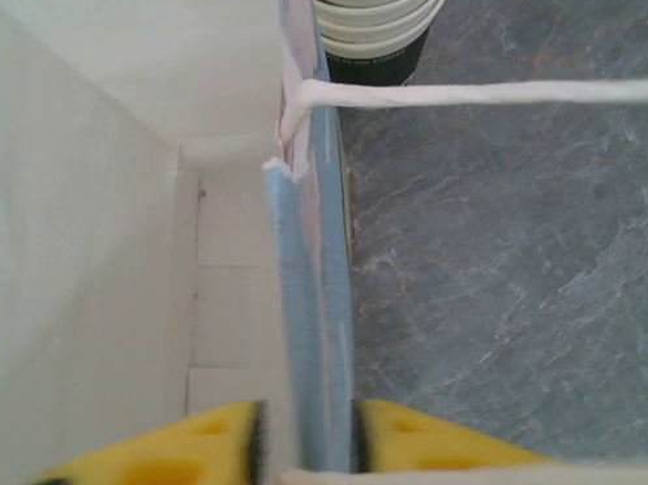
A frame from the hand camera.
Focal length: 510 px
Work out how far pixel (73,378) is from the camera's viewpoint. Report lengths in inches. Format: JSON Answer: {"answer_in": 9.0}
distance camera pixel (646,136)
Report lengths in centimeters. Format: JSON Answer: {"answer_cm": 34.5}
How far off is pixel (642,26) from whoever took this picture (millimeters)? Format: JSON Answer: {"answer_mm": 357}
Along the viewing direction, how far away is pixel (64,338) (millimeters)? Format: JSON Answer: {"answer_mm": 222}
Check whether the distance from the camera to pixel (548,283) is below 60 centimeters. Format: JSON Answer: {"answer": true}
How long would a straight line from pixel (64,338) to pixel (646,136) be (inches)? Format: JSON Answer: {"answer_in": 14.6}
